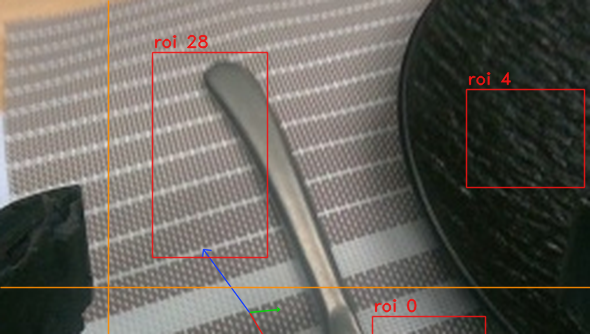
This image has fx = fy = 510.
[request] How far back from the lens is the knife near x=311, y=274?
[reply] 6 in
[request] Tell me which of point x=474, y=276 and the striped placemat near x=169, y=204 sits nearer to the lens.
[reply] Point x=474, y=276
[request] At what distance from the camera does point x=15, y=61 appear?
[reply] 8 in
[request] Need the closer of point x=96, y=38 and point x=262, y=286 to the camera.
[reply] Point x=262, y=286
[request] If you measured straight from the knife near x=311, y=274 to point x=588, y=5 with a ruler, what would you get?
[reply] 6 in
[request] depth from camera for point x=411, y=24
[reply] 9 in
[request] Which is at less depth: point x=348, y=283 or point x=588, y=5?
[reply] Point x=348, y=283
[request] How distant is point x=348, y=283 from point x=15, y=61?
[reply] 6 in
